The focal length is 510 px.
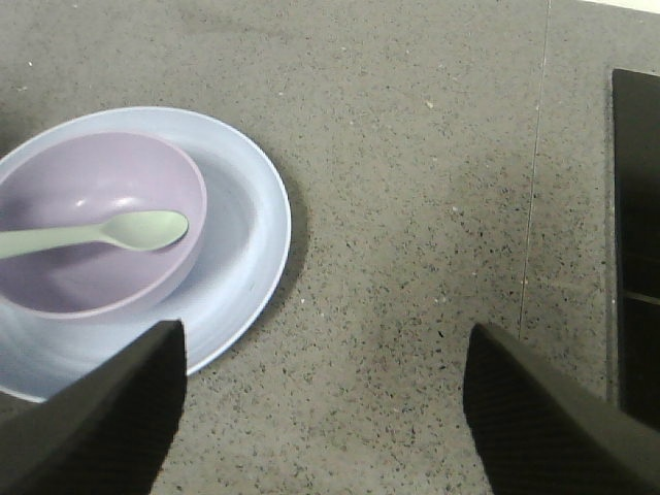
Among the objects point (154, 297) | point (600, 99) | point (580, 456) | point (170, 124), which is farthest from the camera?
point (600, 99)

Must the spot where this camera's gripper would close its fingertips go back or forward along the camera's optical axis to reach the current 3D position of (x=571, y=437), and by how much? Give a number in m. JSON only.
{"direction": "back", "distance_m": 0.045}

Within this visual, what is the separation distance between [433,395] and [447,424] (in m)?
0.017

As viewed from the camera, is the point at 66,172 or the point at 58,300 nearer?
the point at 58,300

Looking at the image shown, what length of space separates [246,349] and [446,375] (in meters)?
0.125

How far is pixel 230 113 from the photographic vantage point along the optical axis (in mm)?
436

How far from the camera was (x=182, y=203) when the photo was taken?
1.157ft

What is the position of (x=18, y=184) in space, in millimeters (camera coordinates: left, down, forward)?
(198, -29, 327)

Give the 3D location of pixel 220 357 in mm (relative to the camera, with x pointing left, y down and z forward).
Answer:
(69, 80, 320)

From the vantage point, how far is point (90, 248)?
1.149 feet

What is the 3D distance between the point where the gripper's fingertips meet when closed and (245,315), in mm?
201

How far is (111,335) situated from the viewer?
1.052ft

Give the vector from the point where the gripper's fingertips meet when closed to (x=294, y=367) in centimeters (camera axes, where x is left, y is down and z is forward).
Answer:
(2.3, 5.6, 19.7)

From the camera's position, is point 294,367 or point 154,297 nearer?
point 154,297

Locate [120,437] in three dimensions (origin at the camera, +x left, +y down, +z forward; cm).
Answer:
(3.4, 3.4, 8.4)

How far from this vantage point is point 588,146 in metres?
0.421

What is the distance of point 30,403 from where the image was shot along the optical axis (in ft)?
0.993

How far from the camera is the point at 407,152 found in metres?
0.415

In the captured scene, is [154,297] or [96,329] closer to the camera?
[154,297]

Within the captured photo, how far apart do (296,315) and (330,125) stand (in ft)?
0.570

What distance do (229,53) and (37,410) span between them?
44.7 cm

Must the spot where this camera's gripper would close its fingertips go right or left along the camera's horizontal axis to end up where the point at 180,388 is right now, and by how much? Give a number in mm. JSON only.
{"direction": "left", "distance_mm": 33}

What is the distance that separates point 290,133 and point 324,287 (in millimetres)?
145

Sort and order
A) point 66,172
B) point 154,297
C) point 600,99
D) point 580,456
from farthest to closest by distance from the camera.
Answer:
point 600,99 > point 66,172 > point 154,297 > point 580,456

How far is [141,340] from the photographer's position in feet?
0.338

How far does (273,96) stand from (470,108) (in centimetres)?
17.1

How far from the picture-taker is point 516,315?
339 mm
